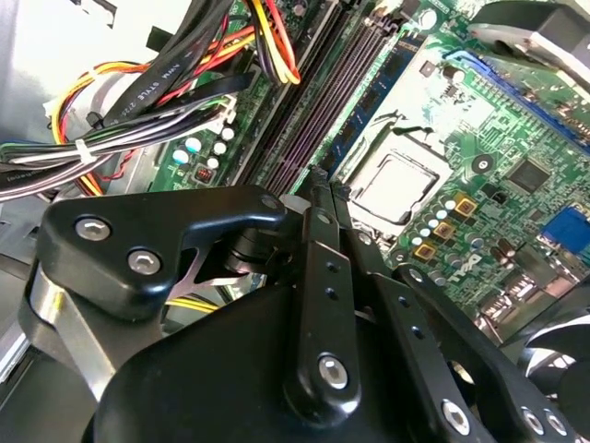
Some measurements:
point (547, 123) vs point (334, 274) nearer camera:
Point (334, 274).
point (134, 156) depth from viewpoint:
20 centimeters.
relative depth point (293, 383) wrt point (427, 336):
-2 centimeters.
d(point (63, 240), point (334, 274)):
6 centimeters.
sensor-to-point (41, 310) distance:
8 centimeters.
